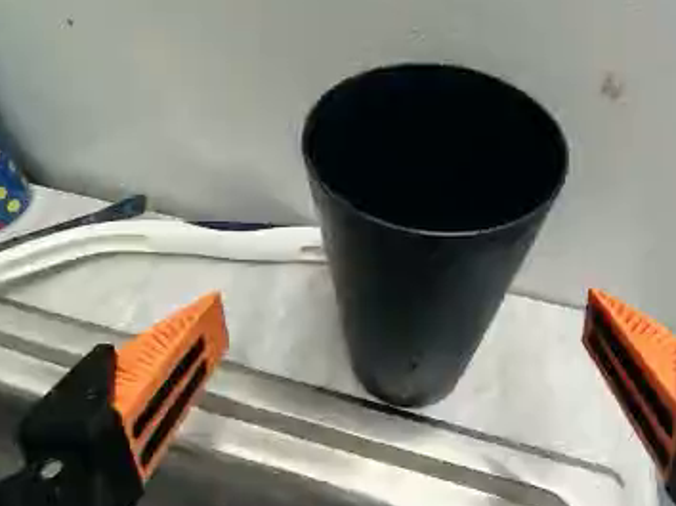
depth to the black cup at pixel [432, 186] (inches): 8.6
